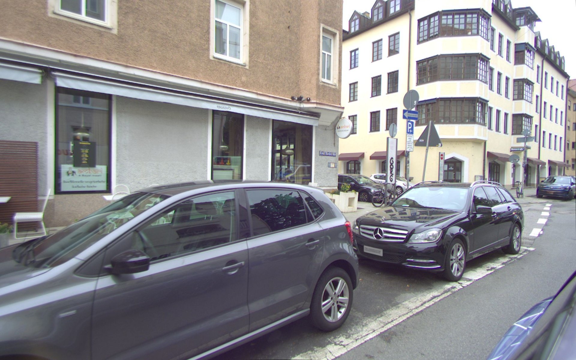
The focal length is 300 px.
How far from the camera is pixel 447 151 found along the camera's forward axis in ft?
75.4

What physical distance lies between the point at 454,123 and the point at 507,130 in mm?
8769

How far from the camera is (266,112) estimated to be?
9.98 metres

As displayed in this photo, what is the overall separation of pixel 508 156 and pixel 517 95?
24.2ft

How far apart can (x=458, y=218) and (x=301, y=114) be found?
7.17m

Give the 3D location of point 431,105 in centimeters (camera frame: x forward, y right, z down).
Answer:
(2325, 1152, -535)

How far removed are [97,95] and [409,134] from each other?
23.1 metres

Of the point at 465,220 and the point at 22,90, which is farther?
the point at 22,90

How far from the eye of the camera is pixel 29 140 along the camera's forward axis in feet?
21.3

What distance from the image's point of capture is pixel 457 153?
22.8m

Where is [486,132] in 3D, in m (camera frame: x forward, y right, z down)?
(22.97, 15.62, -3.30)

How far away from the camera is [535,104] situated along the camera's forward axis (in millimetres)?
29003

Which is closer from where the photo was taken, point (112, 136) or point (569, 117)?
point (112, 136)

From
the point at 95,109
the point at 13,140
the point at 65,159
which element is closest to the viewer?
the point at 13,140

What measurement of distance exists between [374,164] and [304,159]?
17.3 meters

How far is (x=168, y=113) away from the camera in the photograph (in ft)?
27.1

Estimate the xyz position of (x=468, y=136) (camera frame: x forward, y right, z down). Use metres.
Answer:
(22.38, 13.85, -2.90)

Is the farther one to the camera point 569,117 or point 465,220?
point 569,117

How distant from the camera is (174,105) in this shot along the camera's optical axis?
8.42 m

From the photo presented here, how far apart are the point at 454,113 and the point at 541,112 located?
19327 millimetres

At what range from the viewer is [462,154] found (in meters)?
22.8

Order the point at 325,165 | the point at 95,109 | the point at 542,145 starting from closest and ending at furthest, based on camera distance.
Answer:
the point at 95,109
the point at 325,165
the point at 542,145

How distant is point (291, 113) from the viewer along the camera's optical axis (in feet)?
34.9
